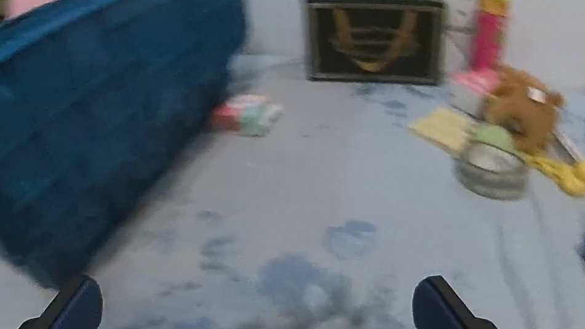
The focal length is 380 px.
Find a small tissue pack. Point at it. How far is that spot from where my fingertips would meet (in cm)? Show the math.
Where the fingertips would meet: pixel (261, 272), depth ≈ 12.9 cm
Small tissue pack: pixel (247, 112), depth ≈ 62.0 cm
Forward = object depth - fingertip depth = 62.0 - 12.9 = 49.1 cm
Right of the fingertips ≈ -1.9 cm
Down from the fingertips ≈ -12.7 cm
Total distance = √(forward² + right² + down²) = √(49.1² + (-1.9)² + (-12.7)²) = 50.8 cm
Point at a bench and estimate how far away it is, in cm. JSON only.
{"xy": [327, 239], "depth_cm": 43.6}
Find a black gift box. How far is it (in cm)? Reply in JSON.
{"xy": [373, 35], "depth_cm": 68.5}
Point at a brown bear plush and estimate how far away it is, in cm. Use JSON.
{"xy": [523, 104], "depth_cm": 45.0}
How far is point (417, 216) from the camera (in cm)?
44.5
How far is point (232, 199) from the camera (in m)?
0.515
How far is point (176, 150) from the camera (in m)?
0.566
